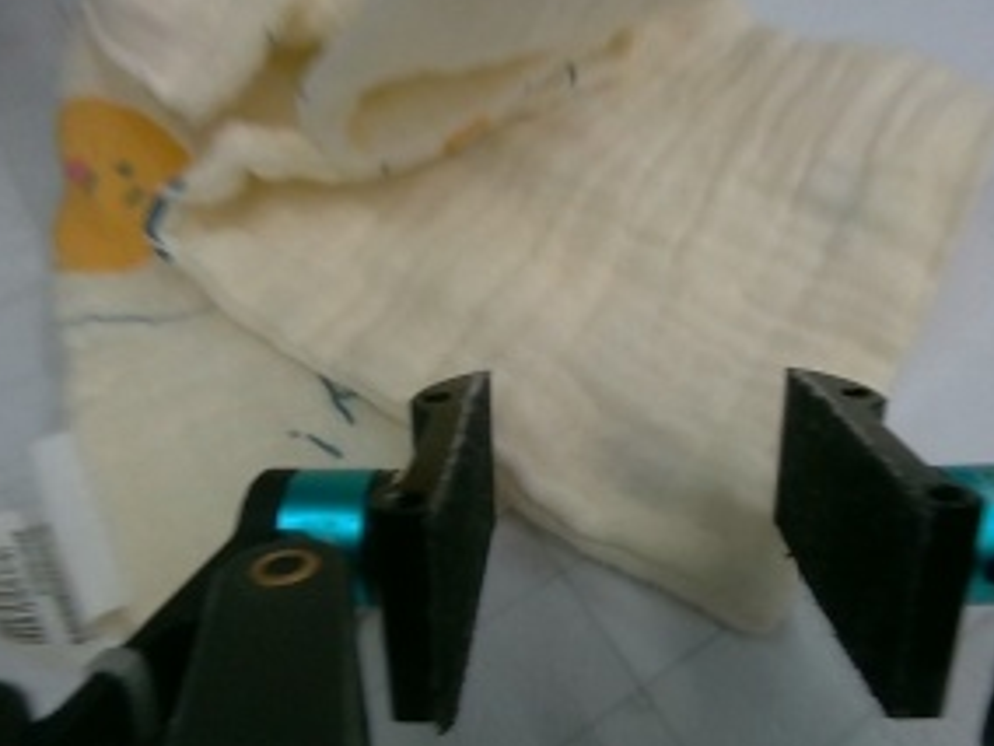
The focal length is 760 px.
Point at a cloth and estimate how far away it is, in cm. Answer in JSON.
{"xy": [680, 239], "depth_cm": 14.3}
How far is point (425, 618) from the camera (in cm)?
6.8
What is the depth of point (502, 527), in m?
0.113
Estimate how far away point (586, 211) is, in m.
0.147
